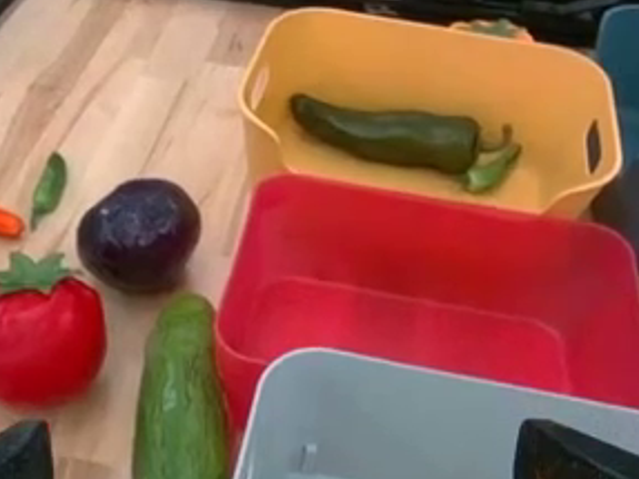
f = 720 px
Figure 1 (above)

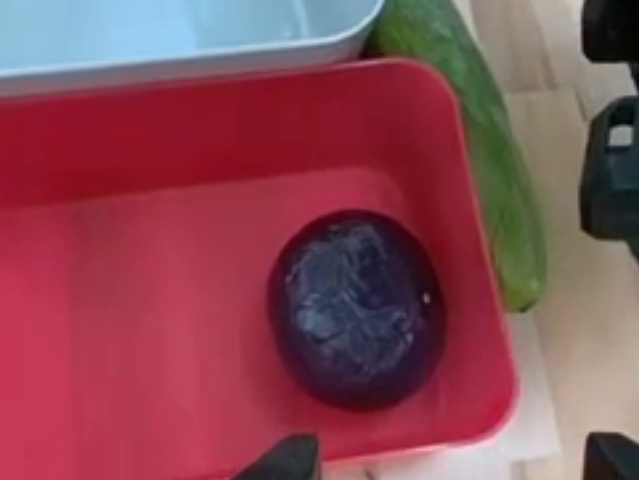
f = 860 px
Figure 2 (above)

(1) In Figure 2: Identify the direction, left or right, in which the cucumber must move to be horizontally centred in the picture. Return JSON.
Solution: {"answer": "left"}
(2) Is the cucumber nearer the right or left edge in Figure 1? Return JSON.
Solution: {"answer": "left"}
